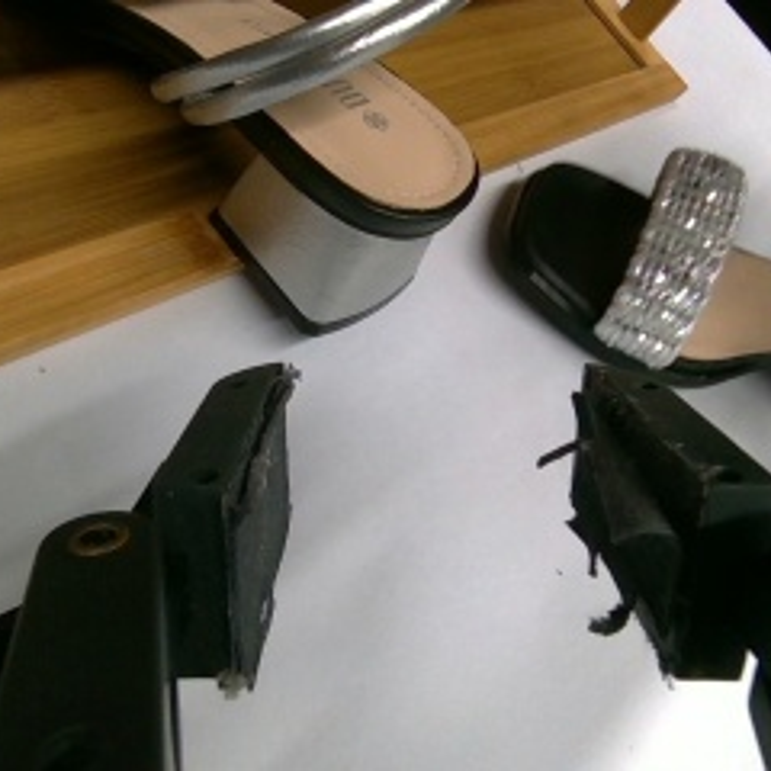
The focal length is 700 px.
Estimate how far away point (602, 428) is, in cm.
9.5
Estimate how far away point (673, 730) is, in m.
0.212
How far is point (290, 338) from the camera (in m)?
0.213
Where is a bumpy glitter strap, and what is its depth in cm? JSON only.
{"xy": [663, 297], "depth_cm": 24.3}
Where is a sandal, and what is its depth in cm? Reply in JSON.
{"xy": [358, 181], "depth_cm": 16.6}
